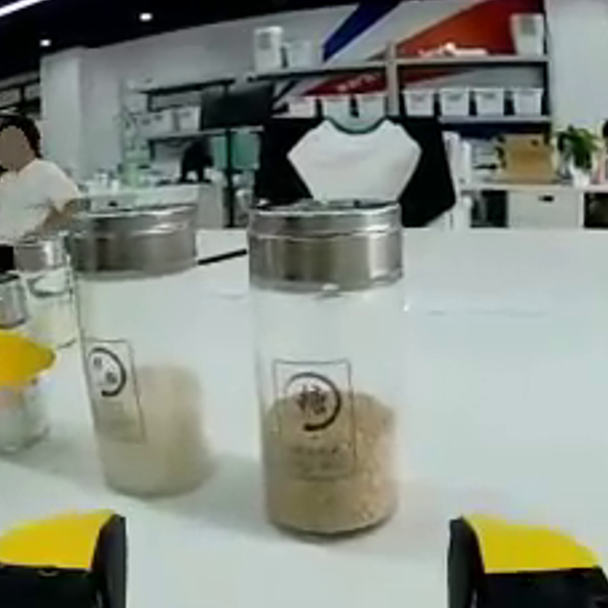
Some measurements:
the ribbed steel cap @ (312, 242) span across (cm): 2.6
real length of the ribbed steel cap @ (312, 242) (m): 0.049
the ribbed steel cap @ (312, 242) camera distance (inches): 6.9
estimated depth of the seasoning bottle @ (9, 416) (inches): 10.1
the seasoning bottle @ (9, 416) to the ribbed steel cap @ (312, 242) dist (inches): 7.5
